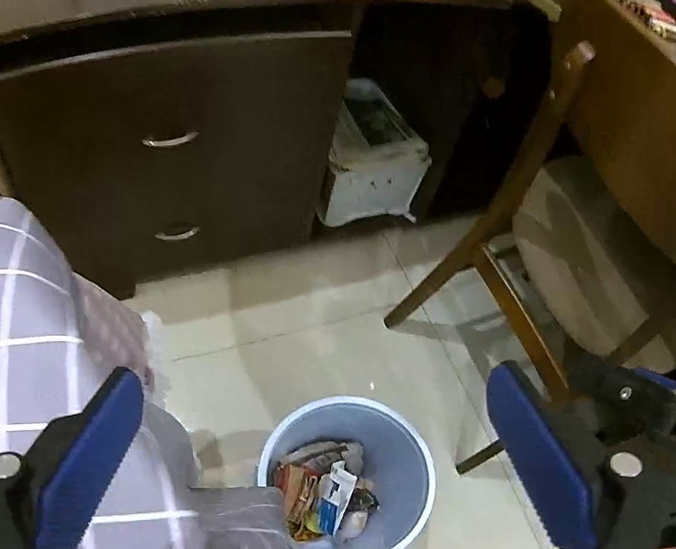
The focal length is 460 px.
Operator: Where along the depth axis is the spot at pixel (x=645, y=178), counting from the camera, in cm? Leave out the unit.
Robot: 41.2
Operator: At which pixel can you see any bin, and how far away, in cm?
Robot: (x=347, y=481), 70.9 centimetres
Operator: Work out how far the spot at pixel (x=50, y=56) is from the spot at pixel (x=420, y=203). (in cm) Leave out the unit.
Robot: 87.4
